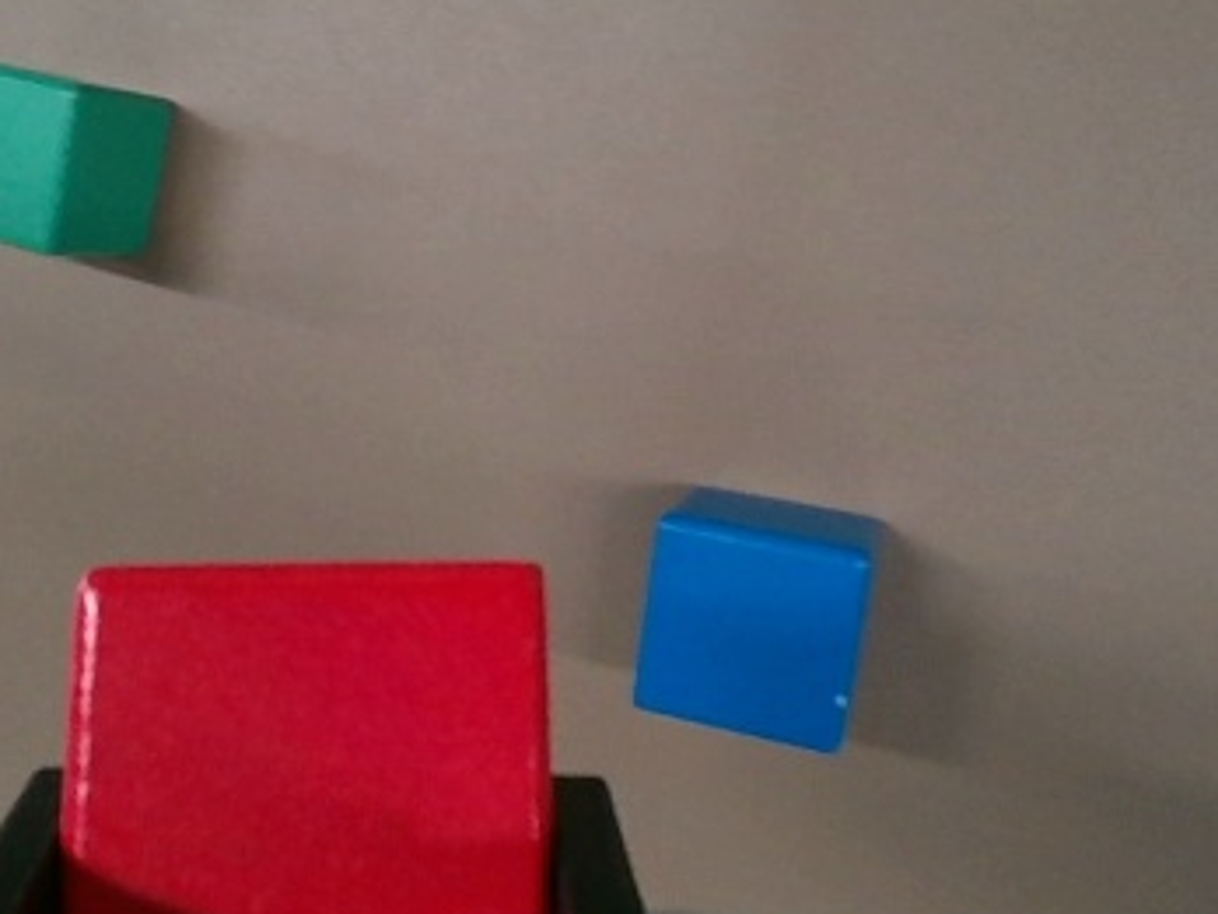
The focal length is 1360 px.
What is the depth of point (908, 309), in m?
0.345
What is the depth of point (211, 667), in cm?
13.7
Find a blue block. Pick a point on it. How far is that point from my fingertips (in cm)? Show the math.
Where the fingertips would meet: pixel (328, 849), depth ≈ 16.4 cm
Blue block: pixel (757, 621), depth ≈ 31.3 cm
Ahead = object depth - fingertip depth = 31.3 - 16.4 = 14.9 cm
Right of the fingertips ≈ 8.9 cm
Down from the fingertips ≈ 0.2 cm
Straight-line distance = √(ahead² + right² + down²) = √(14.9² + 8.9² + 0.2²) = 17.4 cm
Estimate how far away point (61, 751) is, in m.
0.454
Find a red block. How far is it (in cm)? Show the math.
Location: (309, 810)
Opposite edges: (61, 814), (551, 814)
Apparent size = 551 - 61 = 490 px
Real size ≈ 4.9 cm
Depth = focal length · real size / apparent size = 1360 · 4.9 / 490 = 13.6 cm
